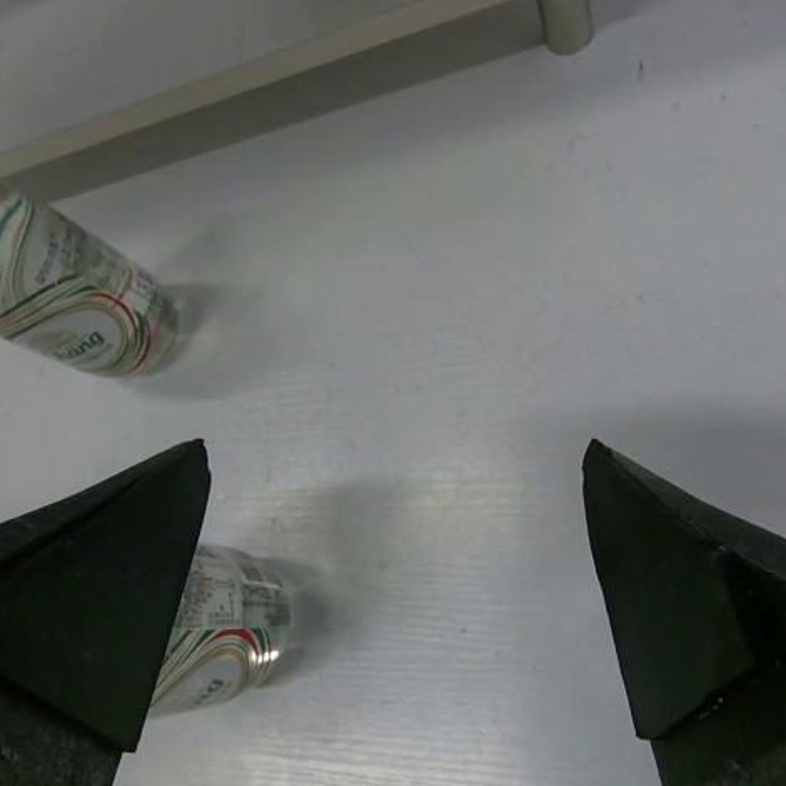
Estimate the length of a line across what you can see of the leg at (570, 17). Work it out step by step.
Physical span ≈ 2.3 cm
Opposite edges: (543, 22), (589, 15)
Apparent span = sqrt((589 - 543)^2 + (22 - 15)^2) = 47 px
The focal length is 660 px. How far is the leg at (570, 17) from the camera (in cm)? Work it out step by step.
Distance = focal length * physical span / apparent span = 660 * 2.3 / 47 = 32.3 cm
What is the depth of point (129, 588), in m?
0.111
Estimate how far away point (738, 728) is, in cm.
7.7
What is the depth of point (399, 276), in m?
0.332
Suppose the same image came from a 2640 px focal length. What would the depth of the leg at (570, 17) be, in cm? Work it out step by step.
Distance = focal length * physical span / apparent span = 2640 * 2.3 / 47 = 129.2 cm
